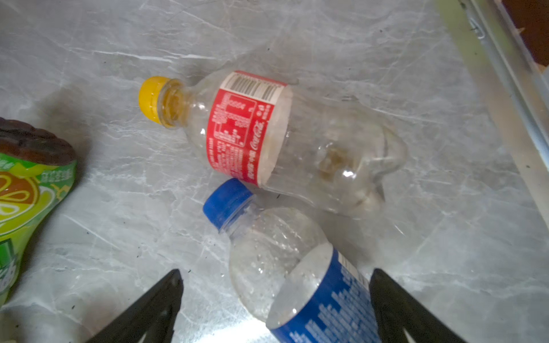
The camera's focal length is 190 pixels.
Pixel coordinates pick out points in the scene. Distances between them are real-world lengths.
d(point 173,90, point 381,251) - 18 centimeters
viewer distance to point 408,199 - 14 centimeters
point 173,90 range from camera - 13 centimeters
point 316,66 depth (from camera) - 16 centimeters
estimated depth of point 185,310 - 16 centimeters
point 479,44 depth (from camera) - 16 centimeters
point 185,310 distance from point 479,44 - 32 centimeters
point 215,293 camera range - 15 centimeters
